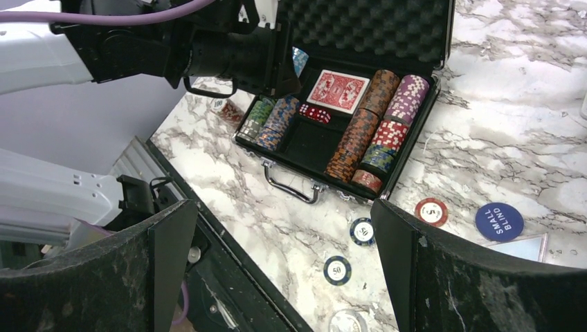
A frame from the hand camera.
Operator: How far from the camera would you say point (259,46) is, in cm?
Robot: About 36.7 centimetres.
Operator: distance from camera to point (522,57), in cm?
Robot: About 40.9 centimetres.
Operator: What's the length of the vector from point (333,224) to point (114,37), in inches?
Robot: About 13.7 inches.
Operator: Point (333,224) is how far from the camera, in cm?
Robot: About 44.7 centimetres.
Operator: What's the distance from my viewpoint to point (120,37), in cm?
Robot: About 26.1 centimetres.
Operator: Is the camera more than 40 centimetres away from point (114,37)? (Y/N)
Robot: N.
